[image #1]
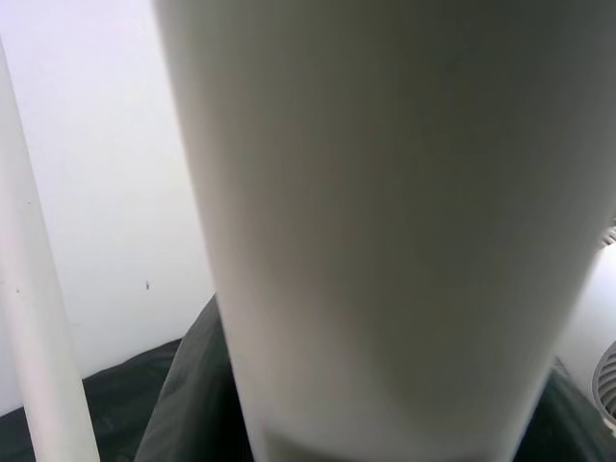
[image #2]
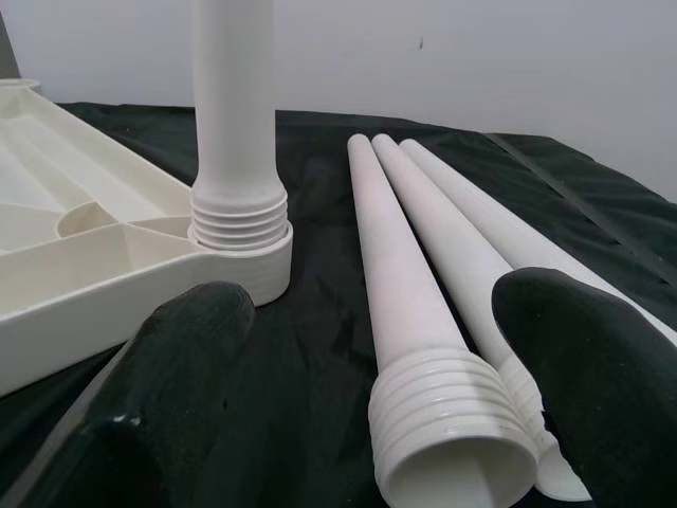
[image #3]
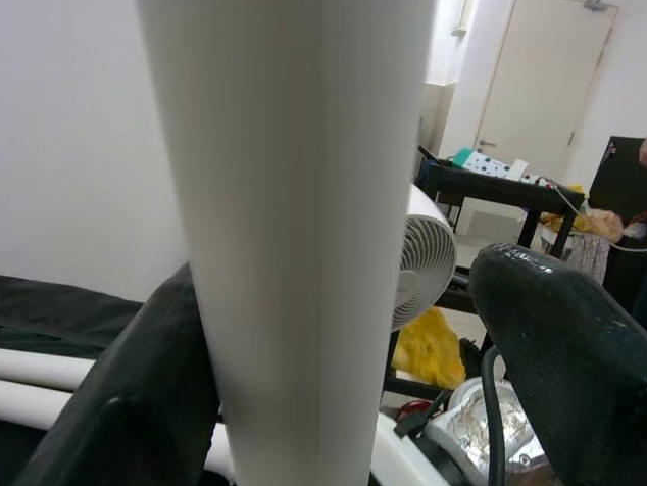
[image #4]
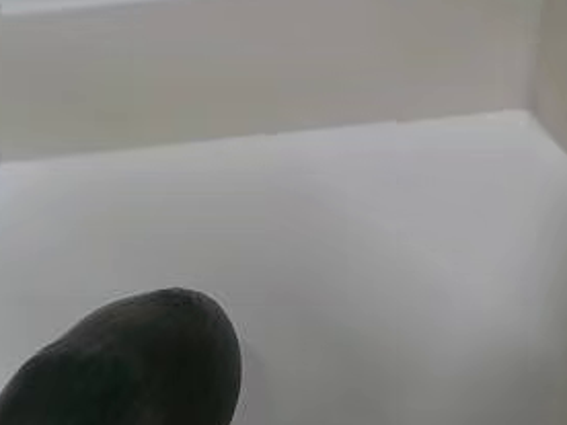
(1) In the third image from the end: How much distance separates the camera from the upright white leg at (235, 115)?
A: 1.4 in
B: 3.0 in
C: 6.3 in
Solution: C
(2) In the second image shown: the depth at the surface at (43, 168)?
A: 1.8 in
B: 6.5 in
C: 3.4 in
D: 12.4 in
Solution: D
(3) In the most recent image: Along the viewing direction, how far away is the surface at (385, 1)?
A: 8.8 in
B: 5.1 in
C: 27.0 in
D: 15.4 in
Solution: B
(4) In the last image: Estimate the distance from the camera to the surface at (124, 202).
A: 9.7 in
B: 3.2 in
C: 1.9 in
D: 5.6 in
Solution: D
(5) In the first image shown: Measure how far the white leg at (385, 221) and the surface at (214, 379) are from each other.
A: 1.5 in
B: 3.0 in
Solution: A
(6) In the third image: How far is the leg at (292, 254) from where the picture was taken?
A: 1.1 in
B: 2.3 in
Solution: B
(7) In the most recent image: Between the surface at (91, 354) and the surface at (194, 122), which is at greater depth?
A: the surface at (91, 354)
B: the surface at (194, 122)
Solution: B
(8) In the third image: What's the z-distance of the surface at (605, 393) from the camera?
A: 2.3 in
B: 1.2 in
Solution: A
